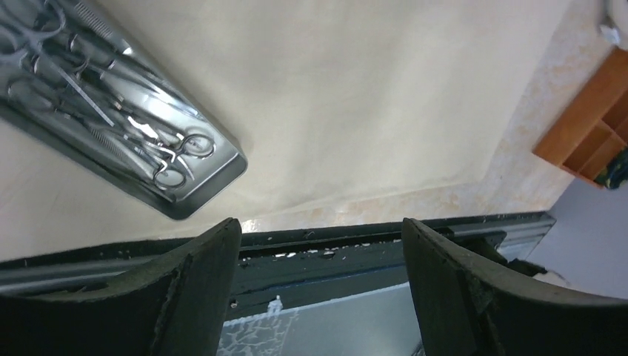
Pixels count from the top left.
Figure out whether the scissors at (27, 37) lies left or right of the hand. Left.
How far ahead of the fingertips, in the direction they point, is the scissors at (27, 37)? [inches] 4.2 in.
